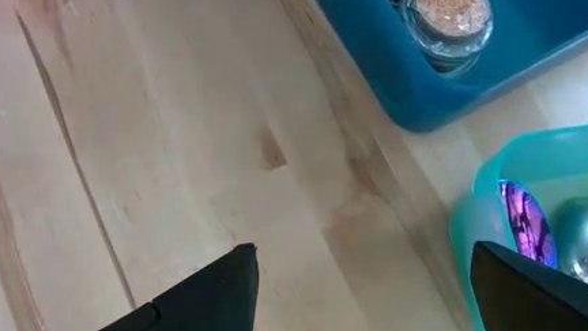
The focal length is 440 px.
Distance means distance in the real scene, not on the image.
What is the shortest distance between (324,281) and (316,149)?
0.205 feet

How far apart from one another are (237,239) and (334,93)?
86 millimetres

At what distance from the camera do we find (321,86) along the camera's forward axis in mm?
225

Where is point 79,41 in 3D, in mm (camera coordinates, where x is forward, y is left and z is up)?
(228, 104, 60)

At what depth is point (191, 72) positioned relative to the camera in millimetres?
225

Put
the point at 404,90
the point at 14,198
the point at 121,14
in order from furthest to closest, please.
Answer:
the point at 121,14 > the point at 14,198 > the point at 404,90

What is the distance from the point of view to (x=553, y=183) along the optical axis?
20.6 centimetres

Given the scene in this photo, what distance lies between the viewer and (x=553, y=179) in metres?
0.206

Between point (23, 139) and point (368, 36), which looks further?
point (23, 139)

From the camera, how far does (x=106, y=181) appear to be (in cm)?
20.8

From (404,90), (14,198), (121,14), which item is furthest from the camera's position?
(121,14)

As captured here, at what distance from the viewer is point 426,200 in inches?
8.19

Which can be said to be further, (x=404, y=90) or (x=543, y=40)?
(x=543, y=40)

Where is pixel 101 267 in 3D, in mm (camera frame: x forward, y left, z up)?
(196, 83, -44)

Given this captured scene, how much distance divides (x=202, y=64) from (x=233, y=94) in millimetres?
22

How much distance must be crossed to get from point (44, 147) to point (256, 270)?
15.4 centimetres

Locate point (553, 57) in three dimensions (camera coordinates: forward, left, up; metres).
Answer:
(0.167, -0.101, 0.042)

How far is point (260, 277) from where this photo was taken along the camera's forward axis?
0.196 m

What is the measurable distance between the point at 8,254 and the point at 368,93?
0.584ft

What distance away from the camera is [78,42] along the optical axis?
0.228 metres

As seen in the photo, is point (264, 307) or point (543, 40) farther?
point (543, 40)

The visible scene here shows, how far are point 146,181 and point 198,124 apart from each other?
36 millimetres

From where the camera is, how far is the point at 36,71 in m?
0.223
